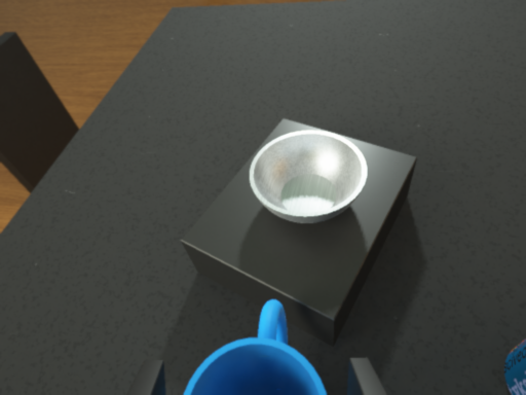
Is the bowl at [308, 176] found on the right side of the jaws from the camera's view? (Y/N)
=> Y
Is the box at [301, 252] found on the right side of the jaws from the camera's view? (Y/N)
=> Y
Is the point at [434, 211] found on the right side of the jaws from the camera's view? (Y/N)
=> Y
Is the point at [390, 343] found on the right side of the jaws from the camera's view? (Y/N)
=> Y
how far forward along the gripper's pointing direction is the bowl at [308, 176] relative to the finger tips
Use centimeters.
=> roughly 17.0cm
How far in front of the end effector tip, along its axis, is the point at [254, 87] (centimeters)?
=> roughly 38.4cm
